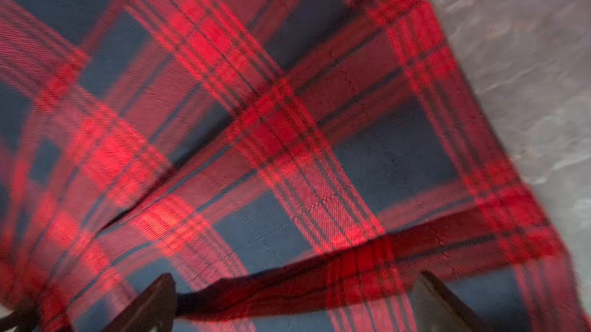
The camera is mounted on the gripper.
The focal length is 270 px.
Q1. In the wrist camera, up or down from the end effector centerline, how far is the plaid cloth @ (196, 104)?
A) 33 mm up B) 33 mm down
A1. A) 33 mm up

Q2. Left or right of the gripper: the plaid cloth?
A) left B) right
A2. A) left

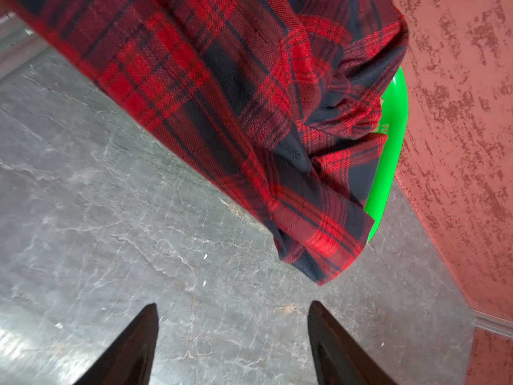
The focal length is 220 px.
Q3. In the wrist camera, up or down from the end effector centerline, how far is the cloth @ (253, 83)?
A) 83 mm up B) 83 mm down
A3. A) 83 mm up

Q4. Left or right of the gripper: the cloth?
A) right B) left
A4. A) right

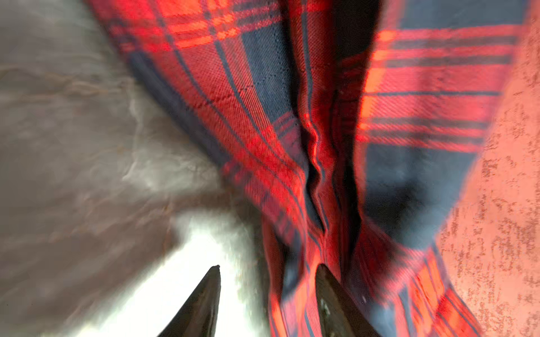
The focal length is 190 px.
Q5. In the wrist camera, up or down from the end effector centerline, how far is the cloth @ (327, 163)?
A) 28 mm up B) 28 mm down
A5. A) 28 mm up

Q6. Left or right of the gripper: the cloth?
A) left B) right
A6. B) right

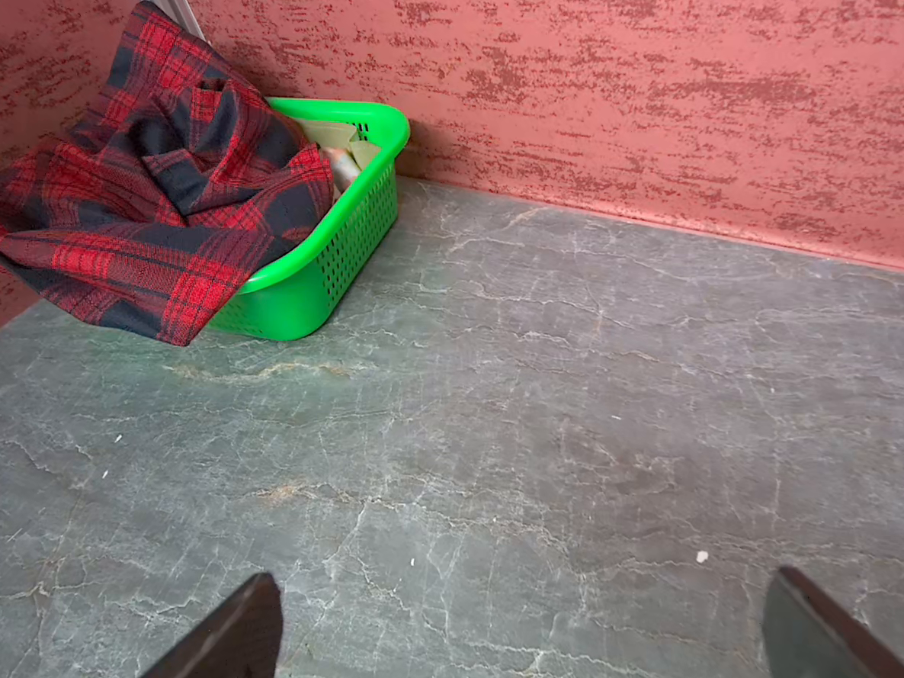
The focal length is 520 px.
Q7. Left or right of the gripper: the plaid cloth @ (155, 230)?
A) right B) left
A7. B) left

